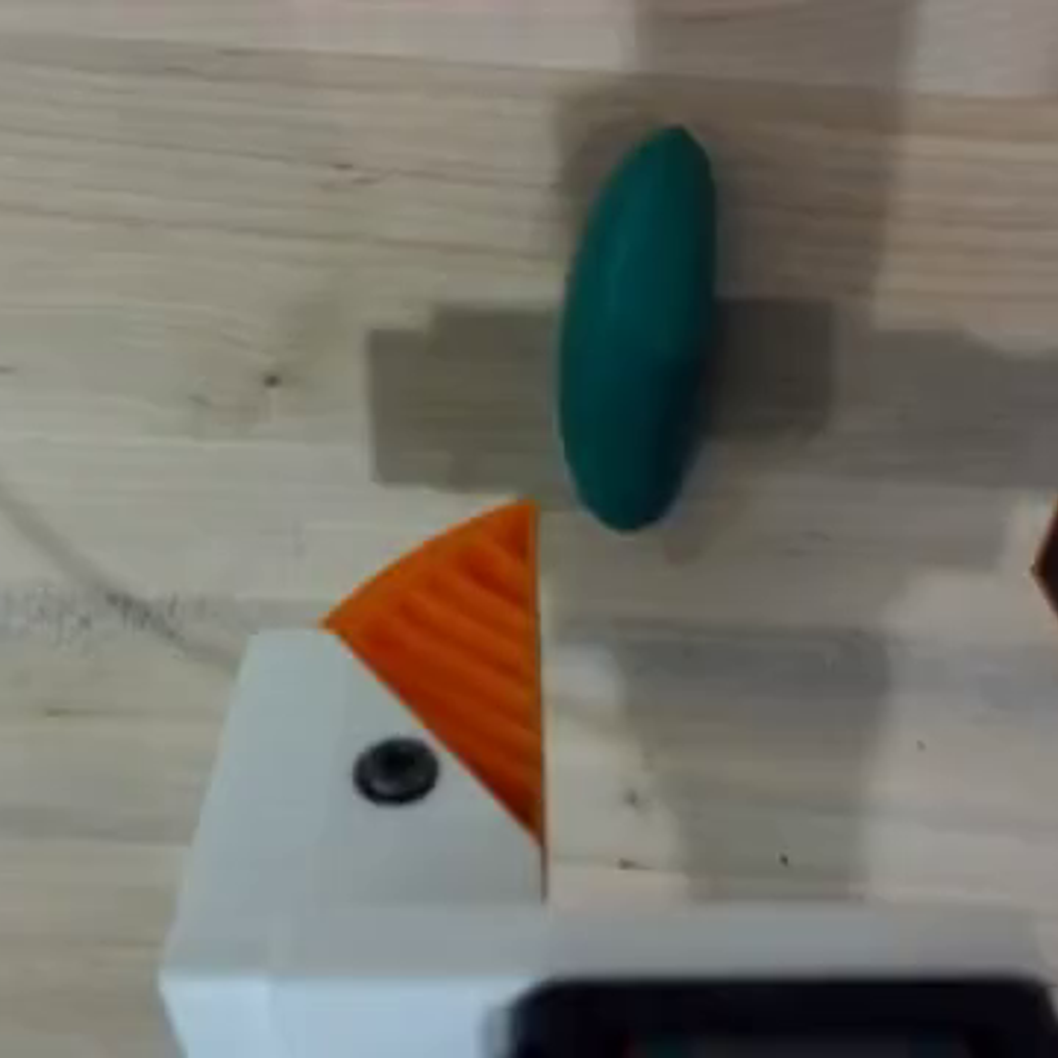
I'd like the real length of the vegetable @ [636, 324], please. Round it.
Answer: 9 cm.
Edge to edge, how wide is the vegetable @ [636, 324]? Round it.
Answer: 3 cm.
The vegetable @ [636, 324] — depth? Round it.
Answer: 23 cm.
